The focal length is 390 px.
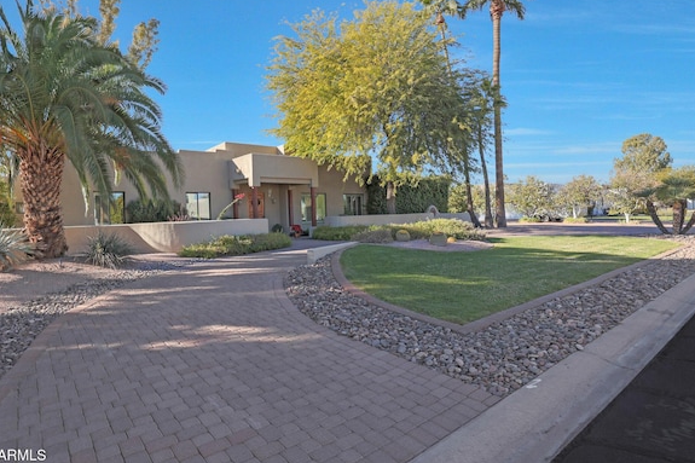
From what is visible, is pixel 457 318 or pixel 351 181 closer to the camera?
pixel 457 318

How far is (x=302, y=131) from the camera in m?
22.0

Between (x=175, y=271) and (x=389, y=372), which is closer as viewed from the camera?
(x=389, y=372)

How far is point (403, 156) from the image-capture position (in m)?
20.2

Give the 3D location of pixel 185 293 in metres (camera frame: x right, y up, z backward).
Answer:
(-3.28, -1.24, -7.92)

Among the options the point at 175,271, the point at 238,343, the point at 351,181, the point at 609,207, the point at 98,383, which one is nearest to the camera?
the point at 98,383

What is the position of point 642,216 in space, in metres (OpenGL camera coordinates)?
(30.85, 1.55, -40.76)

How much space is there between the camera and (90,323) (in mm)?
6116

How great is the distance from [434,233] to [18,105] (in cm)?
1340

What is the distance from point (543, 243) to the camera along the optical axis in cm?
1486

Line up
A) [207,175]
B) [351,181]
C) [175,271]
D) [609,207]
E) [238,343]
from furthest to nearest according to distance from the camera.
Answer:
[609,207]
[351,181]
[207,175]
[175,271]
[238,343]

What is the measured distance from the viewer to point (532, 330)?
17.2 feet

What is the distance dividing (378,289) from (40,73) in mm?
9465

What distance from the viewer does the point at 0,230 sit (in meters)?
10.2

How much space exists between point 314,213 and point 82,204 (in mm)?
11045

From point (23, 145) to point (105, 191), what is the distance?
344 cm

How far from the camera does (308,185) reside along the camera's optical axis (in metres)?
22.9

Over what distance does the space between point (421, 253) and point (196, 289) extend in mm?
6808

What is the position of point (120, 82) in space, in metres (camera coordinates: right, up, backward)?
(-6.37, 4.18, -10.76)

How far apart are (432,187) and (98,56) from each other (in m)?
23.4

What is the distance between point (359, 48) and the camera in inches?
786

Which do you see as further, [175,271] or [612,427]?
[175,271]

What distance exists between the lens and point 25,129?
34.3ft
